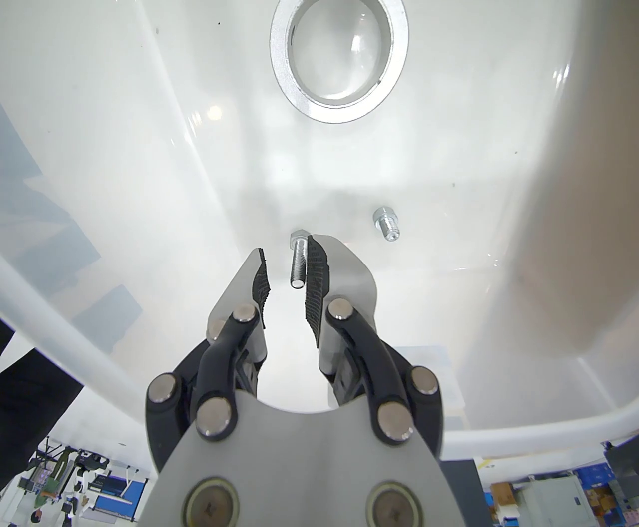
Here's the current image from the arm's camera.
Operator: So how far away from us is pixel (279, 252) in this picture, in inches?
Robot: 6.2 inches.
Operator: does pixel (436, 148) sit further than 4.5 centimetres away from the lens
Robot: Yes.
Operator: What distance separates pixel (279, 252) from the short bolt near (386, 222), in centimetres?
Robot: 7.0 centimetres.
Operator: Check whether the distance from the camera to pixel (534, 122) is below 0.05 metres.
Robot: No.
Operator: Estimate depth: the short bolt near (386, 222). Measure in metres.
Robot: 0.125 metres.
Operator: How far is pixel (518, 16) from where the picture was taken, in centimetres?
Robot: 8.0 centimetres.
